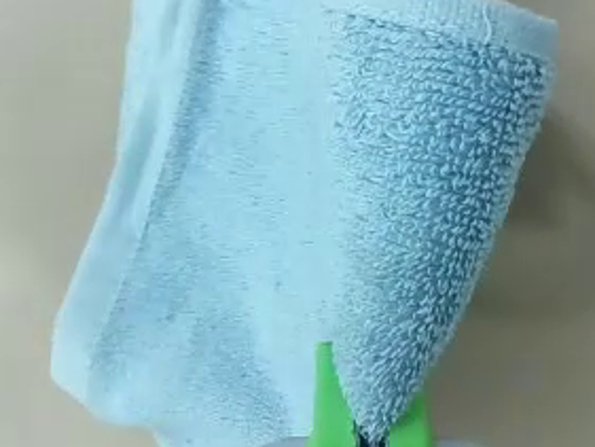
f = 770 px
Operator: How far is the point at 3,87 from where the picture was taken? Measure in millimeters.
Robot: Roughly 307 mm
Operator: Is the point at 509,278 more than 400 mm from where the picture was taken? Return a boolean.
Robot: False
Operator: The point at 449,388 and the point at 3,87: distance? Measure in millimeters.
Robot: Roughly 217 mm
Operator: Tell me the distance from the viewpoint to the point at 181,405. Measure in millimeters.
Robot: Roughly 214 mm
